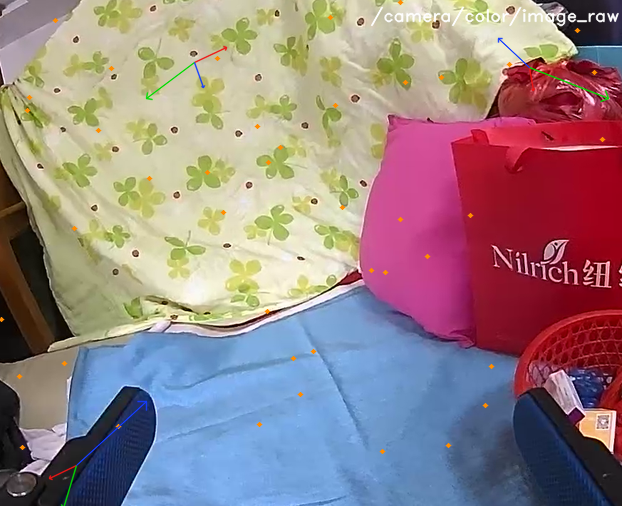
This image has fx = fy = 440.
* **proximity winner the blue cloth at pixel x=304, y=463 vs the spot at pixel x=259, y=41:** the blue cloth at pixel x=304, y=463
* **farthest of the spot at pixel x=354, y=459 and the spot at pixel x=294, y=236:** the spot at pixel x=294, y=236
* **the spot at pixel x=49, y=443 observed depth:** 69.0 centimeters
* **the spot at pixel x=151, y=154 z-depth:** 109.4 centimeters
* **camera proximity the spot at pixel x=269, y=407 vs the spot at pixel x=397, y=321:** the spot at pixel x=269, y=407
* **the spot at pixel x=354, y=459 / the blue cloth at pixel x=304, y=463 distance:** 6.6 centimeters
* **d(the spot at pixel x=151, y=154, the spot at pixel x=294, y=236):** 44.4 centimeters
